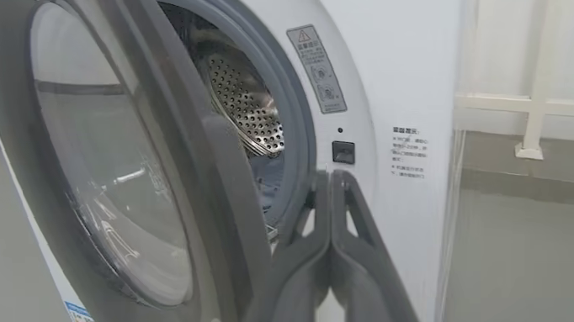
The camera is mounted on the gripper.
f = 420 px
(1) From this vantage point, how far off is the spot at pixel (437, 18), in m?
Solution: Looks like 0.265m.
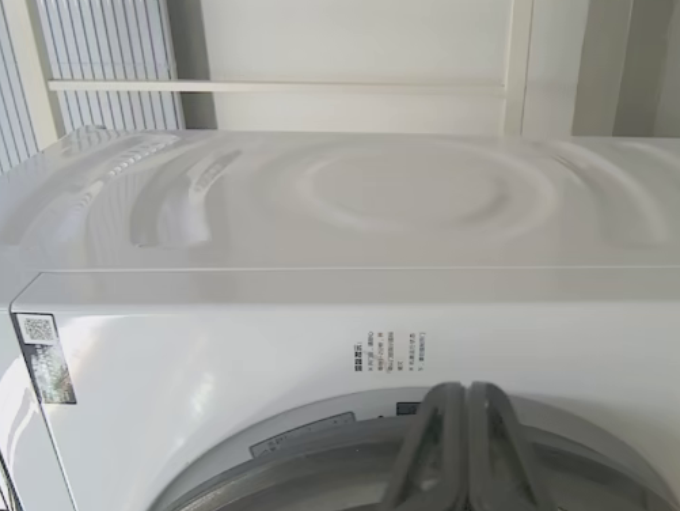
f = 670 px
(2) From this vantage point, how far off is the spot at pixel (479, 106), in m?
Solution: Looks like 1.148m.
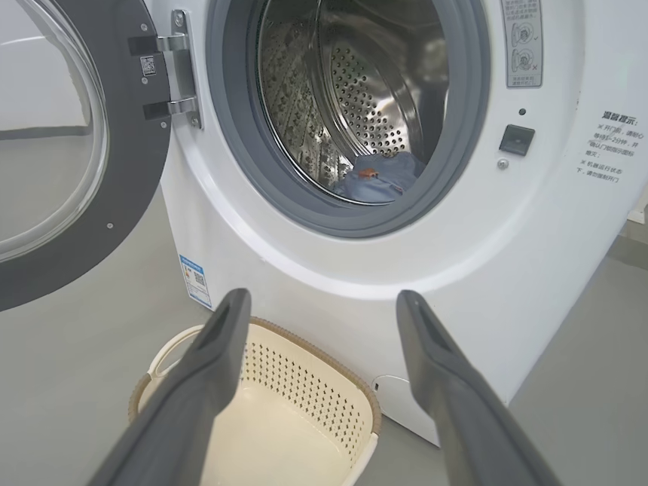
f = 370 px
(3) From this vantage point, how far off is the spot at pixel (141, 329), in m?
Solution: Looks like 0.669m.
